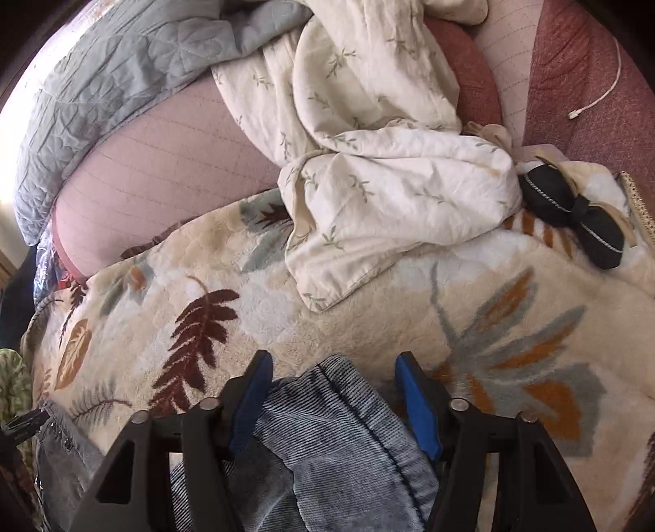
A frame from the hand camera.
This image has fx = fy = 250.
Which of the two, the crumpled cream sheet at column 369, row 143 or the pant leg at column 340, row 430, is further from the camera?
The crumpled cream sheet.
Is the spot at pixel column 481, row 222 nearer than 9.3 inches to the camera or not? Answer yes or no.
Yes.
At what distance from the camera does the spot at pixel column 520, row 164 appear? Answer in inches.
5.7 inches.
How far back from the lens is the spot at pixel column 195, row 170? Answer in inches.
8.7 inches.
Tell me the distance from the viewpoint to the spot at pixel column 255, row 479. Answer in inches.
3.5 inches.
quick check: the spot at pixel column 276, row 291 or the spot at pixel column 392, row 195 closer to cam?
The spot at pixel column 392, row 195.
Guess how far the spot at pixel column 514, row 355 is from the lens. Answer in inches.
4.2 inches.
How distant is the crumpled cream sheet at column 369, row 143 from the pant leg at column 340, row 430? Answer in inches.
6.7 inches.
